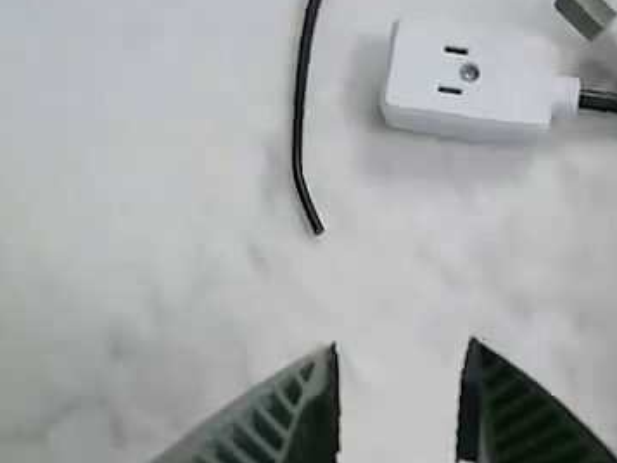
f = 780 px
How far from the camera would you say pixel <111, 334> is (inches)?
The depth is 10.1 in.
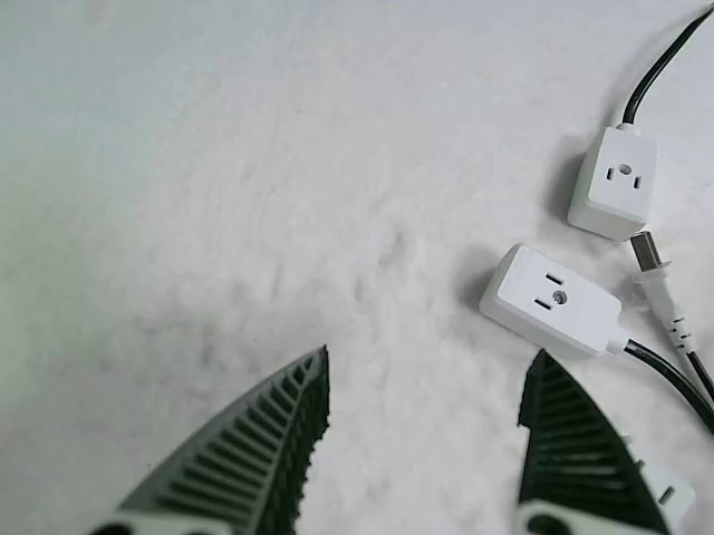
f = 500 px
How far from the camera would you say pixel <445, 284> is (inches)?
The depth is 8.8 in.
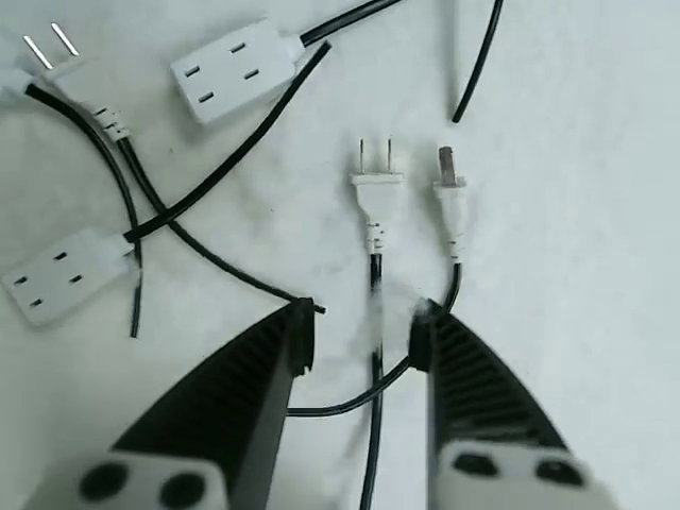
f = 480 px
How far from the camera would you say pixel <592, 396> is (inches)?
The depth is 9.2 in.
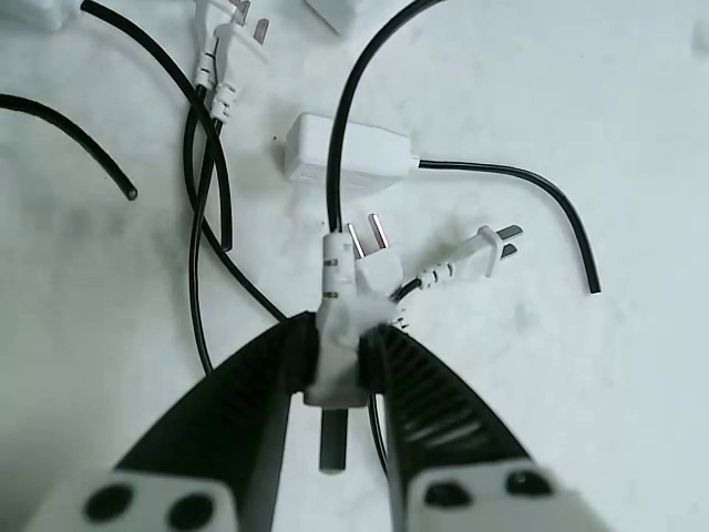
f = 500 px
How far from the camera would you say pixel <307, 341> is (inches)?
The depth is 5.2 in.
